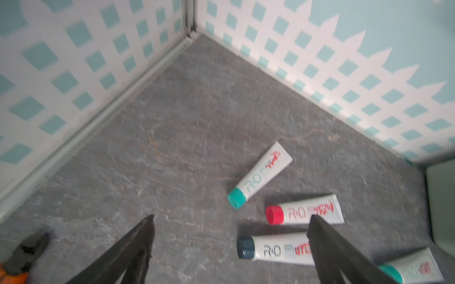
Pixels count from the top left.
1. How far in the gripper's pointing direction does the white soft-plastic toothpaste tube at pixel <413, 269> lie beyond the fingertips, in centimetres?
Roughly 8.6 centimetres.
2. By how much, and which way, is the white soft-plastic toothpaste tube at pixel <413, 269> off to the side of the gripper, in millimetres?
Should be 320 millimetres to the right.
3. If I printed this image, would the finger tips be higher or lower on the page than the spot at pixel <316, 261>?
The finger tips are higher in the image.
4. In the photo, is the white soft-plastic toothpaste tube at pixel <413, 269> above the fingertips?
No.
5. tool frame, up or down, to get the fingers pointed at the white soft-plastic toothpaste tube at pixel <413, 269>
The gripper should go down.
